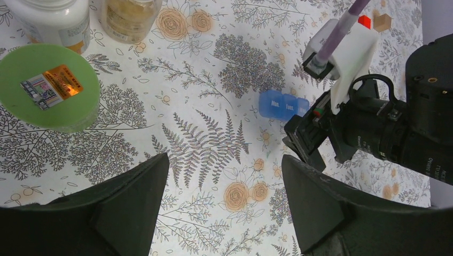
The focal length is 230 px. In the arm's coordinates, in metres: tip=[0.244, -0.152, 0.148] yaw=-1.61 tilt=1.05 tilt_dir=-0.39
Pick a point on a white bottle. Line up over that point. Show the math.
White bottle: pixel (54, 20)
Spot straight below the gripper: (164, 154)
Offset right in the picture ≈ -0.100 m
Offset up in the picture ≈ 0.093 m
Picture right, in the arm's axes = (cos(yaw), sin(yaw)) = (cos(-1.61), sin(-1.61)) = (-0.039, -0.999)
Picture up, in the arm's axes = (-sin(yaw), cos(yaw)) = (0.999, -0.039)
Move = offset right · picture right + offset up · picture up = -0.100 · (-0.039, -0.999) + 0.093 · (0.999, -0.039) = (0.097, 0.096) m
New position = tip + move = (0.244, -0.152) + (0.097, 0.096) = (0.341, -0.056) m
Distance to move = √(0.097² + 0.096²) = 0.136 m
Already lined up (within 0.02 m)? 0.136 ≥ 0.02, so no
